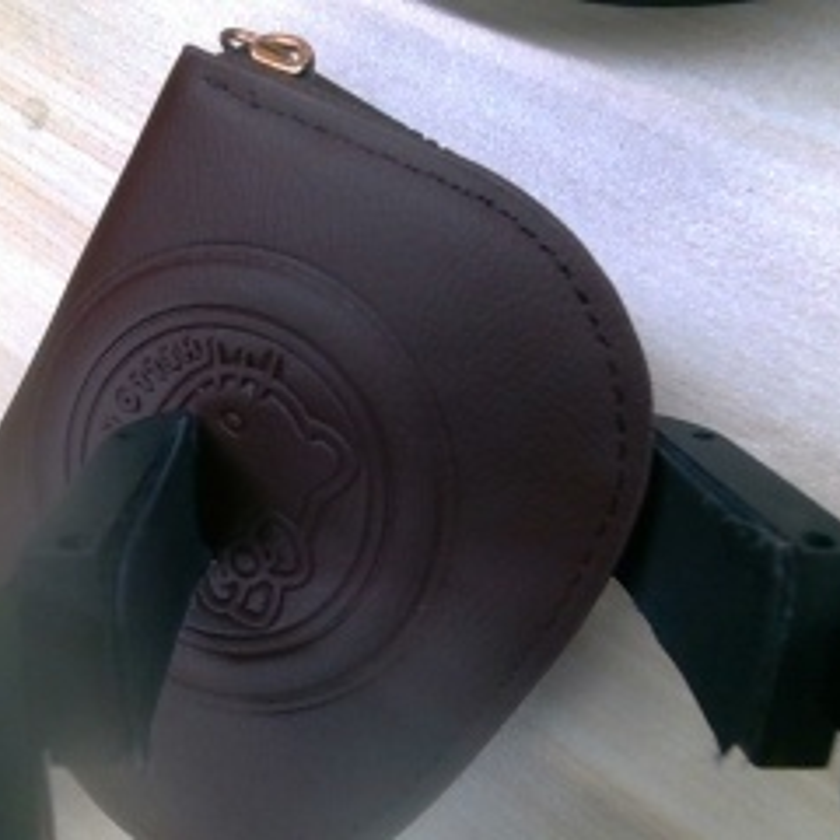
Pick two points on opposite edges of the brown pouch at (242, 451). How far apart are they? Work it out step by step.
Real size ≈ 7.6 cm
Edge pixels: (39, 352), (583, 618)
Apparent size = √((583 − 39)² + (618 − 352)²) = 606 px
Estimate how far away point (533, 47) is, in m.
0.11
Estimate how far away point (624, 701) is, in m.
0.12
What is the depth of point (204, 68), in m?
0.09
